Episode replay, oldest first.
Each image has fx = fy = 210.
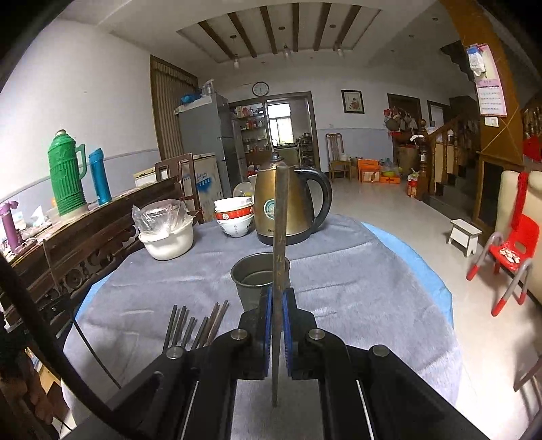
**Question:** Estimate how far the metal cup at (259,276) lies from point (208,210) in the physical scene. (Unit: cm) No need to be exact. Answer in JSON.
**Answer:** {"result_cm": 210}

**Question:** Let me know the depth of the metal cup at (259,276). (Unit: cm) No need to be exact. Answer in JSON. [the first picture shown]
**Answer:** {"result_cm": 31}

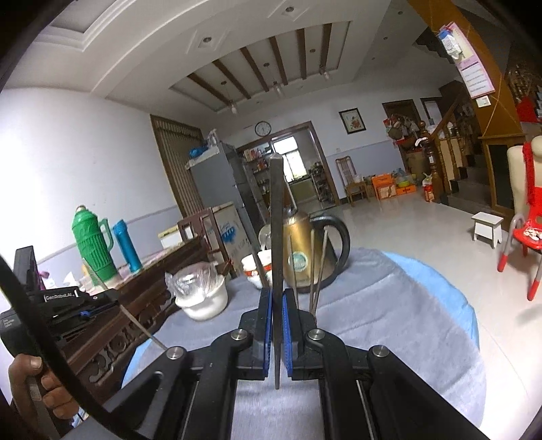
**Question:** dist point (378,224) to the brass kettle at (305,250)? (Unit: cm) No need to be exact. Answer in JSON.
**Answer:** {"result_cm": 241}

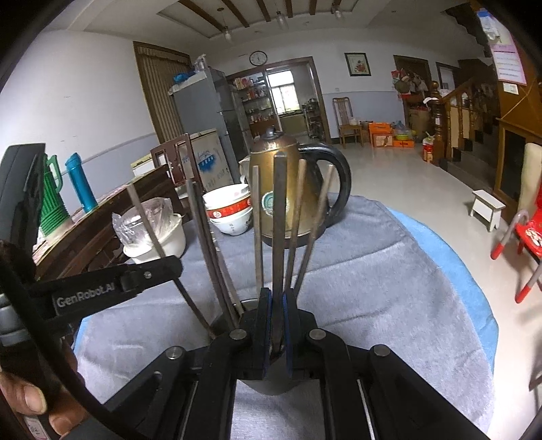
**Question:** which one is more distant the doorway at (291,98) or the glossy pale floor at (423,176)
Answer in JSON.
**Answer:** {"result": "doorway"}

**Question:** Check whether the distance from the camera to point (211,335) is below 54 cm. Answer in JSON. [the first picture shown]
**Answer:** {"result": true}

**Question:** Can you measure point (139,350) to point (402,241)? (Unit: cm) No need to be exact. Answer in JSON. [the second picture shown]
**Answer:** {"result_cm": 223}

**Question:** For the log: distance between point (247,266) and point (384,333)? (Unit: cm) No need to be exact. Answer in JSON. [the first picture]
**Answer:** {"result_cm": 23}

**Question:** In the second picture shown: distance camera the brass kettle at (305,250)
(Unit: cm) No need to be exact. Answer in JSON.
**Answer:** {"result_cm": 53}

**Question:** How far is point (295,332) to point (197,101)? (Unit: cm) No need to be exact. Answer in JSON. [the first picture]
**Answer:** {"result_cm": 327}

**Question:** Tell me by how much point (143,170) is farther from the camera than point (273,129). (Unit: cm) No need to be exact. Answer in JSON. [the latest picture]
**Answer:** {"result_cm": 113}

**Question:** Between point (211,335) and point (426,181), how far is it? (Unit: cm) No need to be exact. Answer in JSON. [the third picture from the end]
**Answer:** {"result_cm": 332}

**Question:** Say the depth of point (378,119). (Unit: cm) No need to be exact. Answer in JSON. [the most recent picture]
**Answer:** {"result_cm": 353}

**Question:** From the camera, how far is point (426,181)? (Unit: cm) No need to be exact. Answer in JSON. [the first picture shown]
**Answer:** {"result_cm": 240}

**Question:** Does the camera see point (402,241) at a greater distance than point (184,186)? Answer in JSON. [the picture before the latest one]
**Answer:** {"result": false}

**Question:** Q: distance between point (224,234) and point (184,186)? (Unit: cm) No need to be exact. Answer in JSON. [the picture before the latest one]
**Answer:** {"result_cm": 119}

